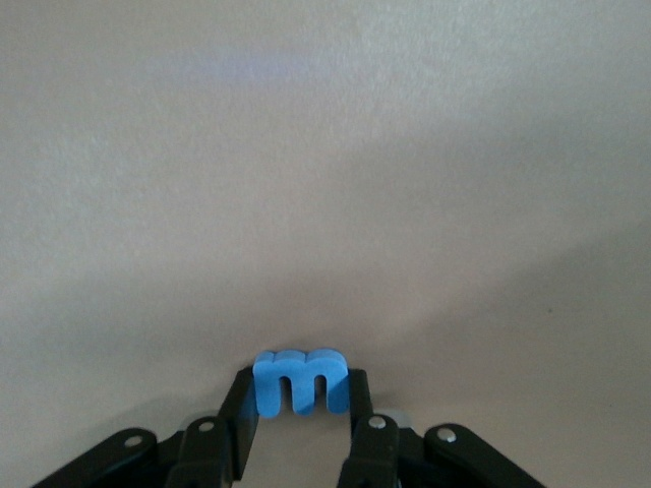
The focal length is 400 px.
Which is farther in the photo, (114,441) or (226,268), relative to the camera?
(226,268)

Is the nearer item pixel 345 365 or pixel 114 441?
pixel 114 441

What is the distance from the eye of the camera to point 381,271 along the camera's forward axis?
0.498ft

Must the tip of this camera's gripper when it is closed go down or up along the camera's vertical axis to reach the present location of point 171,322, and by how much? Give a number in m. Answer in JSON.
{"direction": "up", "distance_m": 0.030}

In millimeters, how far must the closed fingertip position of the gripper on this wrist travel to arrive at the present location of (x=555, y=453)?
113

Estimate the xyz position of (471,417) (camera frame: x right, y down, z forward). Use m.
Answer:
(0.060, 0.072, 0.163)

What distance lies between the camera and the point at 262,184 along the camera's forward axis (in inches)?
5.71

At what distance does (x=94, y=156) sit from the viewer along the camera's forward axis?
14.2 centimetres

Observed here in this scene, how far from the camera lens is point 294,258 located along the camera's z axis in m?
0.150

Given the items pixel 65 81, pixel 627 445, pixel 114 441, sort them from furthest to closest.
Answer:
pixel 627 445
pixel 65 81
pixel 114 441

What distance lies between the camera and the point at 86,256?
14.8 centimetres

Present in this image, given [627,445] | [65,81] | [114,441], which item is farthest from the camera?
[627,445]

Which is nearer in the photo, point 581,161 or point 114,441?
point 114,441

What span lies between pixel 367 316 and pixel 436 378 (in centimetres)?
3.9

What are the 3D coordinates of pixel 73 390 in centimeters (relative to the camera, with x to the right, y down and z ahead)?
(-10.2, 5.8, 15.6)

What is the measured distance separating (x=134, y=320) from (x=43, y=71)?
9.5 centimetres

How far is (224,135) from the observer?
142mm

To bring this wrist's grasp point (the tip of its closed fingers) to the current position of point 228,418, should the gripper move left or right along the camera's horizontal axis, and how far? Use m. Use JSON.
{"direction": "left", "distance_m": 0.020}

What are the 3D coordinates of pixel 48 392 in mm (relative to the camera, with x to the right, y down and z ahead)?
(-112, 59, 156)

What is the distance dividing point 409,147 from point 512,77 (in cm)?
4.5

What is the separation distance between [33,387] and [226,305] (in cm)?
8.5

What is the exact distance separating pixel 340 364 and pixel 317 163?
7.4cm

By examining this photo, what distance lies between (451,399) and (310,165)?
0.110 metres

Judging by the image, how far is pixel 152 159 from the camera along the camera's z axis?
0.143 metres

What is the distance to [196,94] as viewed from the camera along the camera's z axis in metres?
0.139

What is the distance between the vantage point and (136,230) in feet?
0.481

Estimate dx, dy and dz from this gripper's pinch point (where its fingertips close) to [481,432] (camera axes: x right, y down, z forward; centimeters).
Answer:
(7.6, 1.9, 0.0)
